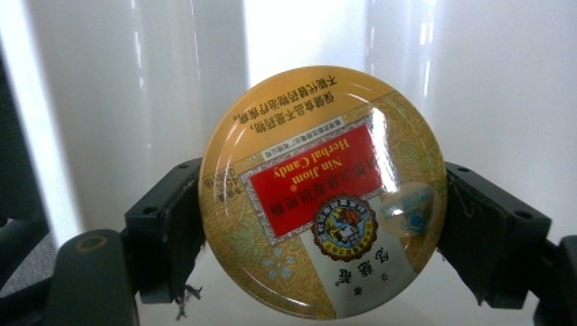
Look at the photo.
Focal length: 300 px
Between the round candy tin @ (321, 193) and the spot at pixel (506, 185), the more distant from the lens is the spot at pixel (506, 185).
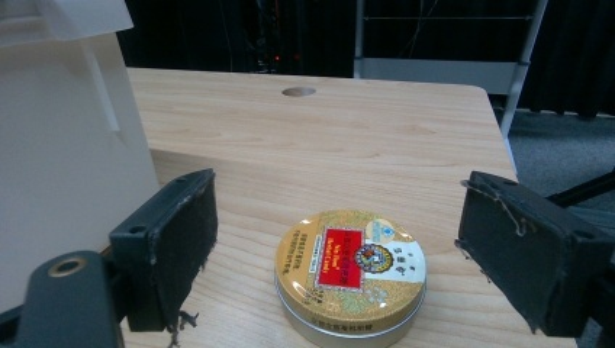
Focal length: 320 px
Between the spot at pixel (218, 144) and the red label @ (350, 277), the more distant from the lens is the spot at pixel (218, 144).
